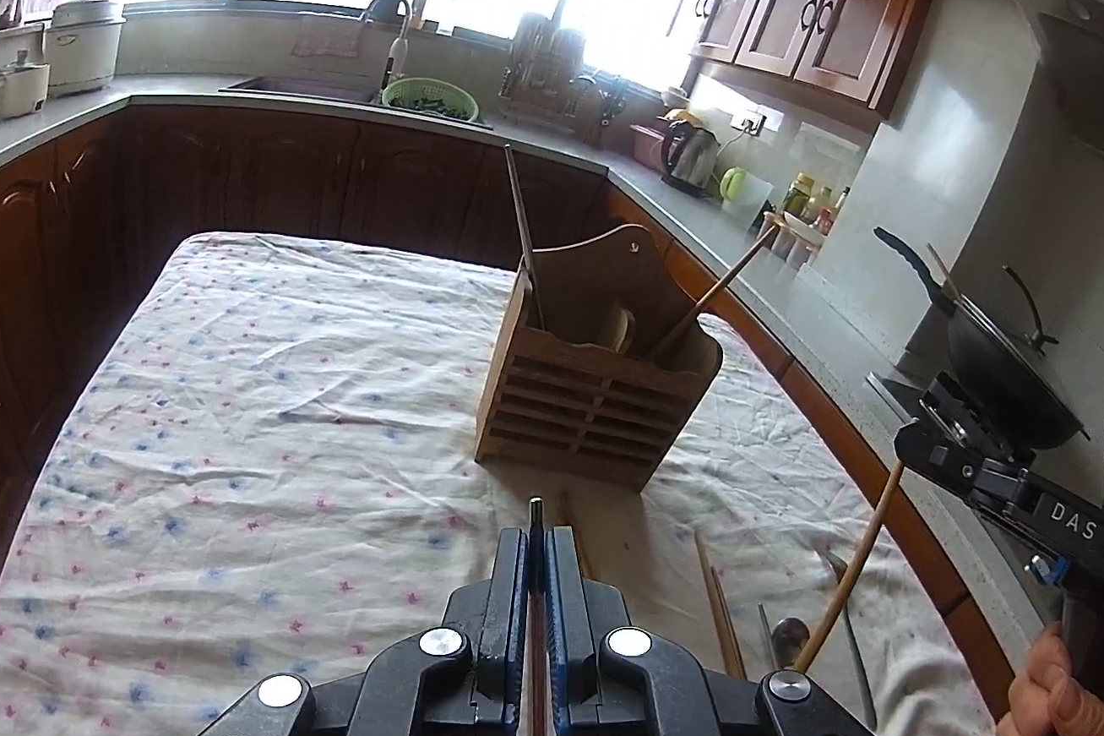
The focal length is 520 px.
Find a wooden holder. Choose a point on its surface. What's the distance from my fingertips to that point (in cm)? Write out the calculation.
Where the fingertips would meet: at (528, 545), depth ≈ 13.1 cm
Wooden holder: at (571, 406), depth ≈ 35.8 cm
Forward = object depth - fingertip depth = 35.8 - 13.1 = 22.7 cm
Right of the fingertips ≈ 2.9 cm
Down from the fingertips ≈ -3.7 cm
Straight-line distance = √(forward² + right² + down²) = √(22.7² + 2.9² + (-3.7)²) = 23.2 cm
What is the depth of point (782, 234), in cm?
118.1
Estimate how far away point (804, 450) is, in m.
0.554
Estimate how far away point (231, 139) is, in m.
1.085
